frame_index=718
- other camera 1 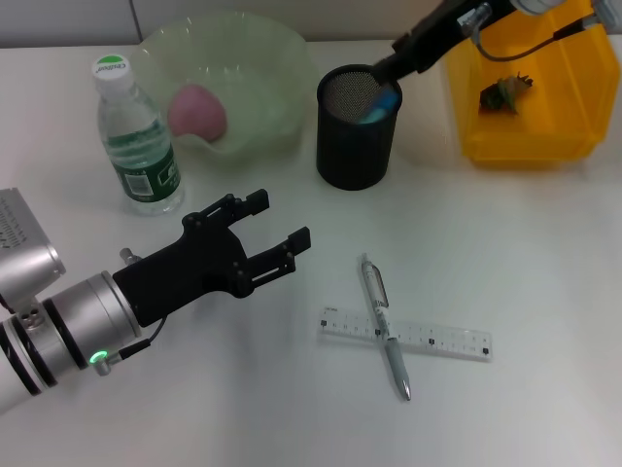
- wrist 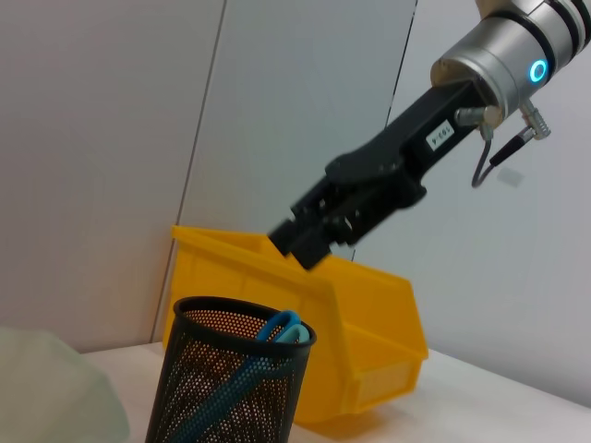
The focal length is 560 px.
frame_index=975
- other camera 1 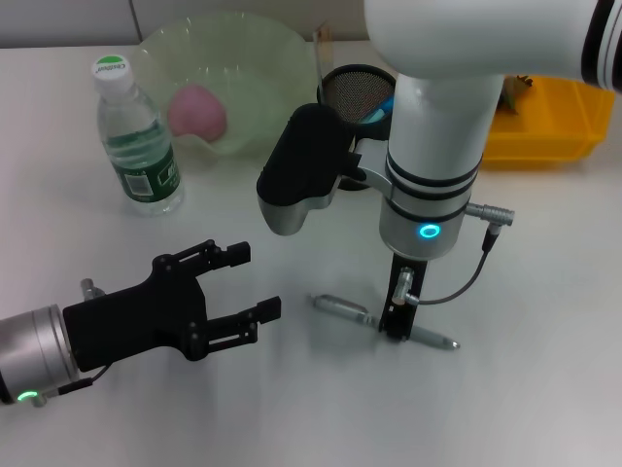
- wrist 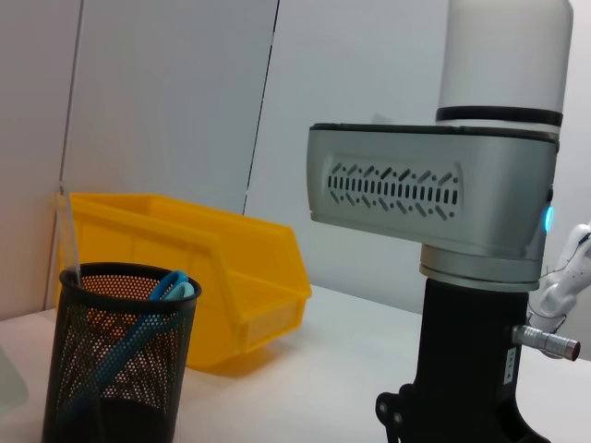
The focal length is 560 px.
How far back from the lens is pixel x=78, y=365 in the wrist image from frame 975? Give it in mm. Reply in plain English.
The depth is 316 mm.
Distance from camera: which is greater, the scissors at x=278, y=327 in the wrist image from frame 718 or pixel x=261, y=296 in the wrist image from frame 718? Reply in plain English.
Probably pixel x=261, y=296 in the wrist image from frame 718.
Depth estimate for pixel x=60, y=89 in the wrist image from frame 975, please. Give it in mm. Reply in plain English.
Approximately 526 mm.
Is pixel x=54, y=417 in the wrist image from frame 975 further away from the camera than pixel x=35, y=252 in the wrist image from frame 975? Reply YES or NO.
NO
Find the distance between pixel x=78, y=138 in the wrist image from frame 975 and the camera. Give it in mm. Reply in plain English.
Somewhere near 558 mm.
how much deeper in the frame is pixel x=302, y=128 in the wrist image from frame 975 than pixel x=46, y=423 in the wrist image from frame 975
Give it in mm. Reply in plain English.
About 548 mm.
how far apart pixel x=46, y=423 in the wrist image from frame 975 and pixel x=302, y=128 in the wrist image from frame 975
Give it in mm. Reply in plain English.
I'd say 630 mm.
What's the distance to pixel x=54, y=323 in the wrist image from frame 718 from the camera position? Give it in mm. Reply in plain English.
Pixel x=54, y=323 in the wrist image from frame 718 sits about 468 mm away.
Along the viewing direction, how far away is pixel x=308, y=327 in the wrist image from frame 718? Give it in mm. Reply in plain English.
It's 323 mm away.
